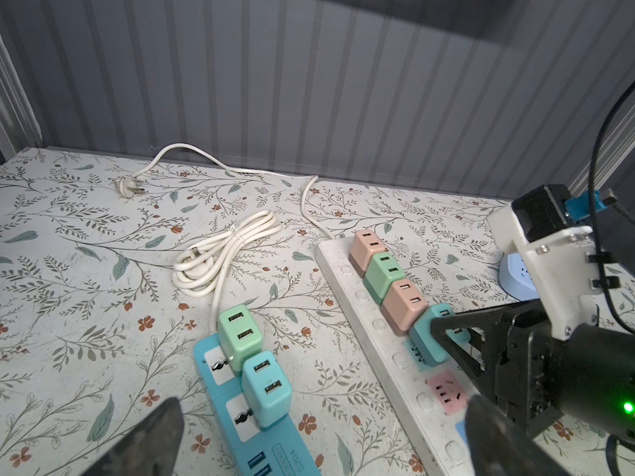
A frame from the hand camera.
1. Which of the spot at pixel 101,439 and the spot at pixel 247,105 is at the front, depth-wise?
spot at pixel 101,439
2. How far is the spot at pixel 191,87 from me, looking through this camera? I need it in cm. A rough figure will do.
53
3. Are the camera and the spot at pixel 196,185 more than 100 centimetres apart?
No
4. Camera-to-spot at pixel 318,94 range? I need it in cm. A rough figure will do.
56
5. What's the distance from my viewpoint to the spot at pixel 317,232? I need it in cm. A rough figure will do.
48
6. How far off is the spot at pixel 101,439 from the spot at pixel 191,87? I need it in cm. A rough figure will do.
50
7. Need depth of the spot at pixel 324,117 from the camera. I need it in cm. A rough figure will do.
58
